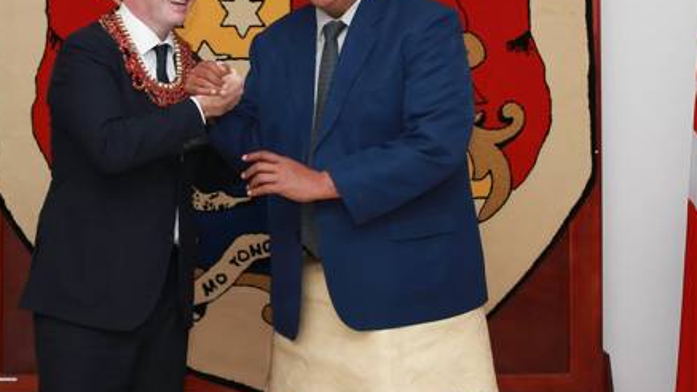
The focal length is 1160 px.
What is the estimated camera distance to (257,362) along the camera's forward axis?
10.5ft

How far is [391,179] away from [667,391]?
5.22 ft

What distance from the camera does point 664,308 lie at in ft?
11.2

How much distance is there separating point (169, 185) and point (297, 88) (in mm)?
332

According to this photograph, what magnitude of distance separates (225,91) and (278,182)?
22 centimetres

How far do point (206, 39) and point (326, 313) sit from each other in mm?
1121

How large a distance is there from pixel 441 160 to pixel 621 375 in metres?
1.44

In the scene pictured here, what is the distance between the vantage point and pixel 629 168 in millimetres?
3365

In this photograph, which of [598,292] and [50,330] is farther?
[598,292]

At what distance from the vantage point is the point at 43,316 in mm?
2260

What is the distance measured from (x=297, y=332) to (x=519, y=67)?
121cm

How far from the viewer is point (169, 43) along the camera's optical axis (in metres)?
2.36

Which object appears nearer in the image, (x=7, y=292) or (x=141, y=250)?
(x=141, y=250)

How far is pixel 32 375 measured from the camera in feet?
10.4

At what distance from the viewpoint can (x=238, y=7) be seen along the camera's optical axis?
3183mm

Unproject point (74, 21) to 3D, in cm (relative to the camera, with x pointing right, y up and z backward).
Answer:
(-76, 48, -314)

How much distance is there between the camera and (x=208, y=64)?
7.72 ft

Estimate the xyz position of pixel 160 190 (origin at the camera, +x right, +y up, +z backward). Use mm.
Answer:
(-379, 11, -2312)

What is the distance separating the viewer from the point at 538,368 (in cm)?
329

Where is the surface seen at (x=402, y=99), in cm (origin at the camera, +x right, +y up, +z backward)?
(11, 19, -232)

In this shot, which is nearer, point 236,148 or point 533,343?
point 236,148
